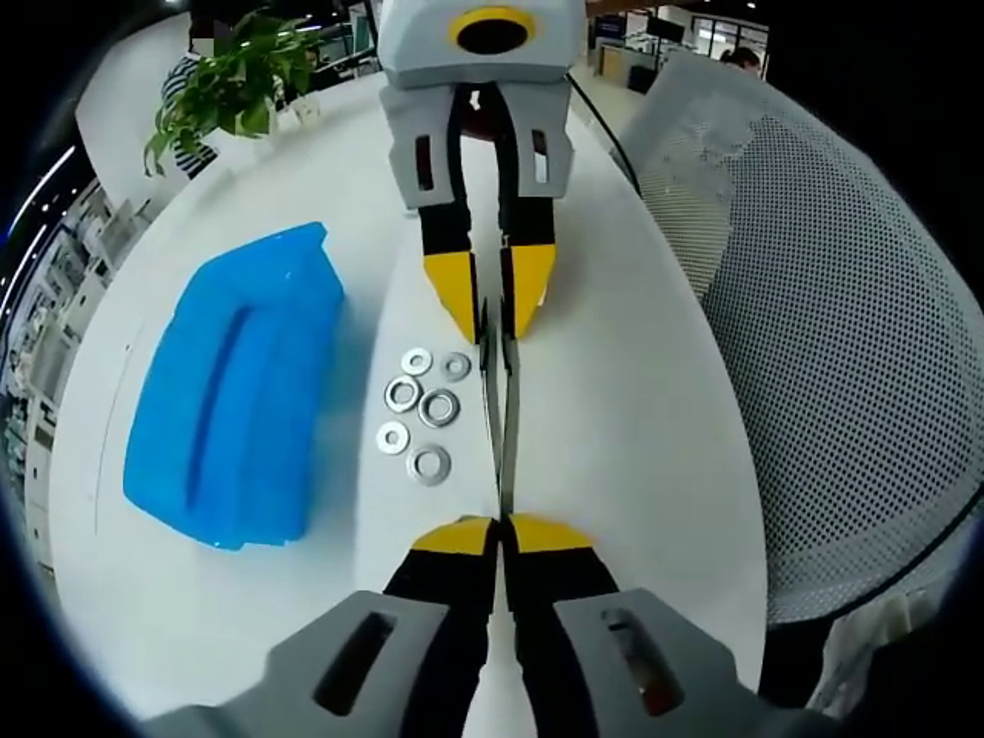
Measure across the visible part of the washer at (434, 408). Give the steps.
Physical size ≈ 1.9 cm
Edge pixels: (418, 408), (458, 408)
Apparent size = 458 - 418 = 40 px
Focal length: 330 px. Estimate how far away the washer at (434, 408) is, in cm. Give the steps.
Depth = focal length × physical size / apparent size = 330 × 1.9 / 40 = 15.7 cm
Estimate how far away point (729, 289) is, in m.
0.19
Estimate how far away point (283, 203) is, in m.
0.28
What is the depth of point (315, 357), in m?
0.15
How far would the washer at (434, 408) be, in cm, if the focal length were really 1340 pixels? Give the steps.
Depth = focal length × physical size / apparent size = 1340 × 1.9 / 40 = 63.6 cm
